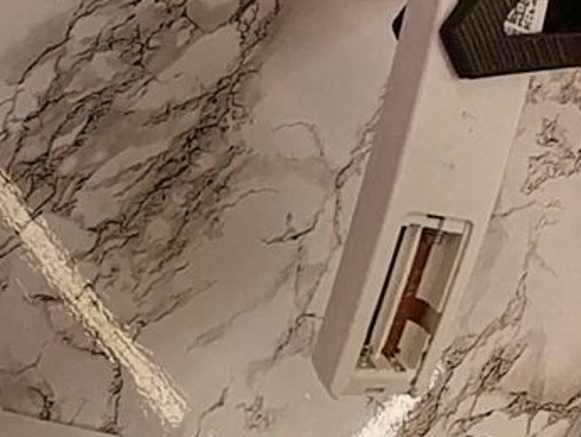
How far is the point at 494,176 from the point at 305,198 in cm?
14.4

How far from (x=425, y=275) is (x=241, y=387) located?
0.12 metres

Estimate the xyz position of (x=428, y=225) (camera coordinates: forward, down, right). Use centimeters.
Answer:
(15.4, 0.2, 3.8)

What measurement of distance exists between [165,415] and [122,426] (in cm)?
2.0

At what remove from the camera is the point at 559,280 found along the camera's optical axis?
12.66 inches

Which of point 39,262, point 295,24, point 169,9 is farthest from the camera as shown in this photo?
point 295,24

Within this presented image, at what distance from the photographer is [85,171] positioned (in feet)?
0.84

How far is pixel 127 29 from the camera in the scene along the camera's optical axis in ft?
0.93

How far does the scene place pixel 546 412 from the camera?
294 millimetres

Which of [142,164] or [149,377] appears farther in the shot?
[142,164]

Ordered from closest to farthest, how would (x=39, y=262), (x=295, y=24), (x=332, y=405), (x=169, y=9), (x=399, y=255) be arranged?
1. (x=399, y=255)
2. (x=39, y=262)
3. (x=332, y=405)
4. (x=169, y=9)
5. (x=295, y=24)

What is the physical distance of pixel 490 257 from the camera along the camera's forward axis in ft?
1.02

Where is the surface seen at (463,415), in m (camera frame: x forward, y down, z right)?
(0.278, 0.103, 0.092)

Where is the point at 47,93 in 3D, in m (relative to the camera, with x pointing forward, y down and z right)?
(0.261, -0.062, -0.121)

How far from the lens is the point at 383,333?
6.68 inches

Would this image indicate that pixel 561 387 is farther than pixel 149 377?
Yes

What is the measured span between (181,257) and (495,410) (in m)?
0.19

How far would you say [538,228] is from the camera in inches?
12.88

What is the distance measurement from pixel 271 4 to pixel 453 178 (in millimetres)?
210

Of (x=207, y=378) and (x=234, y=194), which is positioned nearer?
(x=207, y=378)

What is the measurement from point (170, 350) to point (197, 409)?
0.096ft

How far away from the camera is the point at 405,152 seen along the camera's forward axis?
5.58 inches

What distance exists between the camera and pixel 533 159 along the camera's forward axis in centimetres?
34.2
